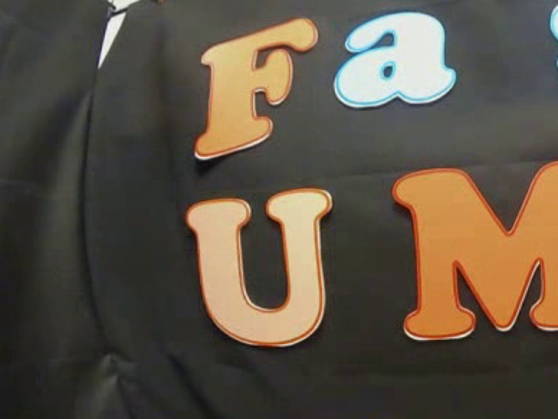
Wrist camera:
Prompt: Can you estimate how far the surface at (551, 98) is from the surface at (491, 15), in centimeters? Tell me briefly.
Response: The surface at (491, 15) and the surface at (551, 98) sit about 23.0 centimeters from each other.

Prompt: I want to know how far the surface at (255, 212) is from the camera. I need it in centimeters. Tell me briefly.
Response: The surface at (255, 212) lies at roughly 80.2 centimeters from the camera.

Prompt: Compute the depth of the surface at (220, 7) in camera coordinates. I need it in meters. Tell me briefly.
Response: The camera sees the surface at (220, 7) at a depth of 0.996 meters.

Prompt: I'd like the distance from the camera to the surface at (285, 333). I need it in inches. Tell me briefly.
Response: The surface at (285, 333) appears at a camera distance of 29.2 inches.

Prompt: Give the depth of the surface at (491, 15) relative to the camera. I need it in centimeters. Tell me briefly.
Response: In this image, the depth of the surface at (491, 15) is roughly 69.5 centimeters.

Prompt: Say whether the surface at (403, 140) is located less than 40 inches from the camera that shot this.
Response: yep

